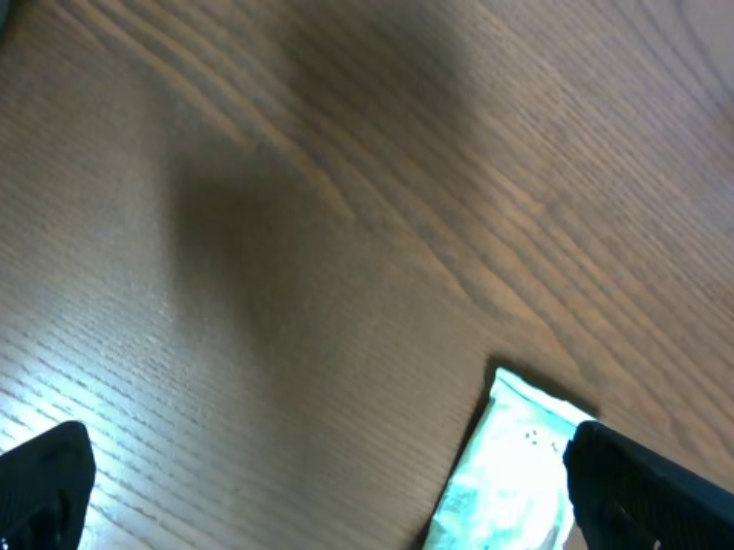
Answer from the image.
point [303, 451] camera depth = 239 millimetres
point [630, 23] camera depth = 310 millimetres
point [690, 225] camera depth = 328 millimetres
point [49, 423] camera depth = 199 millimetres
point [98, 142] camera depth = 205 millimetres
point [606, 431] camera depth = 89 millimetres
camera range to point [509, 291] = 280 millimetres
